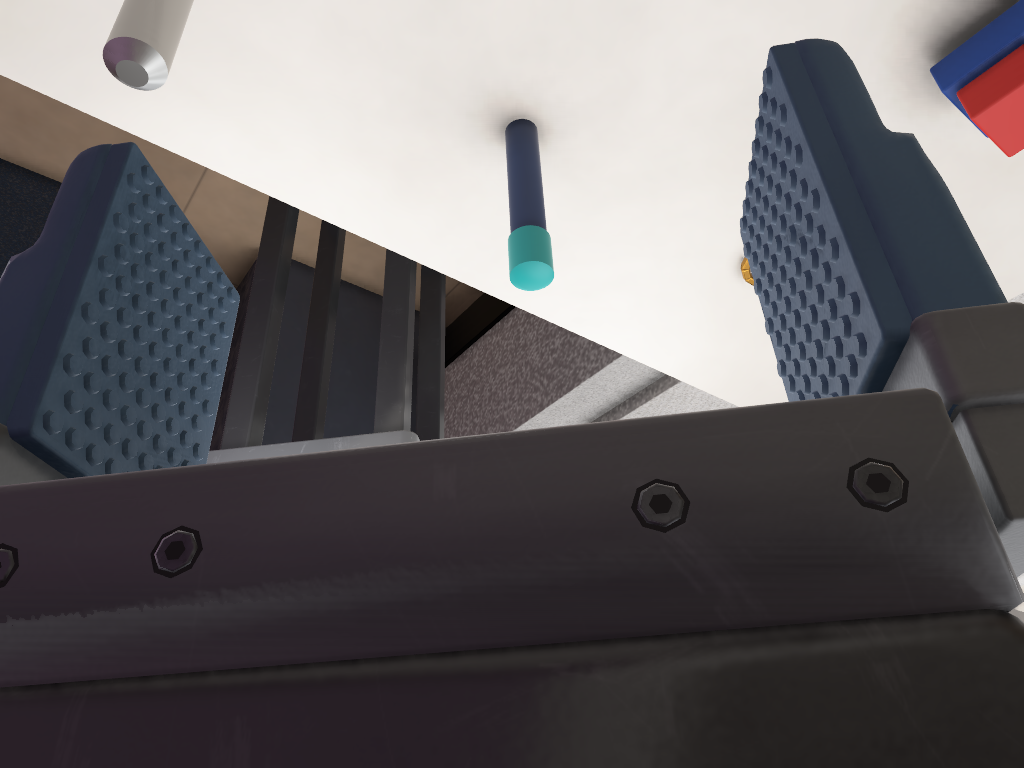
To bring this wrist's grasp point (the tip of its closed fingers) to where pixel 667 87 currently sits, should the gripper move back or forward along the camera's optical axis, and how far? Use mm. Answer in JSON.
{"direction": "forward", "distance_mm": 356}

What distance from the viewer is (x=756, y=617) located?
2.28 inches

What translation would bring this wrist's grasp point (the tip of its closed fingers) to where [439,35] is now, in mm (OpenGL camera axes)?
(-35, 174, -320)

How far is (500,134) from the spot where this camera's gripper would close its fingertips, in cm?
40.5

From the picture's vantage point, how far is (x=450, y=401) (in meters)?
1.647

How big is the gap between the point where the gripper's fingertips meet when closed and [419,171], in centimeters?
42.5

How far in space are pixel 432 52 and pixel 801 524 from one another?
0.454m

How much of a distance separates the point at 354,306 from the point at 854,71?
5.638 feet

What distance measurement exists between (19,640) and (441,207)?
0.519m

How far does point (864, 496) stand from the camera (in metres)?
0.062

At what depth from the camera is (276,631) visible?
2.46 inches

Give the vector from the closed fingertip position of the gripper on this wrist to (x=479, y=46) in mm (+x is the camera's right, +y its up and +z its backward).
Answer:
(-11, 171, -327)

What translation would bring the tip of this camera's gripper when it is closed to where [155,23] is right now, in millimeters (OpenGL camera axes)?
(-135, 112, -177)

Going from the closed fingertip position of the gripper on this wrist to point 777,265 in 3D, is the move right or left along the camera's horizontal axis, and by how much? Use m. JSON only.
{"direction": "right", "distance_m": 0.049}

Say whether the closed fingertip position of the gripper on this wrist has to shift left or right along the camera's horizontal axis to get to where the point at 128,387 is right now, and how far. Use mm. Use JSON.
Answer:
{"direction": "left", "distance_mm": 46}

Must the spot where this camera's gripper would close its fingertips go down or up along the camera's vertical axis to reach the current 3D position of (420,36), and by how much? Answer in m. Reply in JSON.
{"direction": "up", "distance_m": 0.173}

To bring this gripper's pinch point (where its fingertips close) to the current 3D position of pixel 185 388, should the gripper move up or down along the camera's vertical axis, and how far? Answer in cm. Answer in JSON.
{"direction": "down", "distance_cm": 3.3}

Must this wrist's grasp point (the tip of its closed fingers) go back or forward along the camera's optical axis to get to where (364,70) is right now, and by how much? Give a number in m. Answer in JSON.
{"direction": "forward", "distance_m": 0.337}

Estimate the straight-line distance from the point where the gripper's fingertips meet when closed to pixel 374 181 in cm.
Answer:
43.5

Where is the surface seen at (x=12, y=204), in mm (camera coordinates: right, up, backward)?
(-942, 338, -1421)
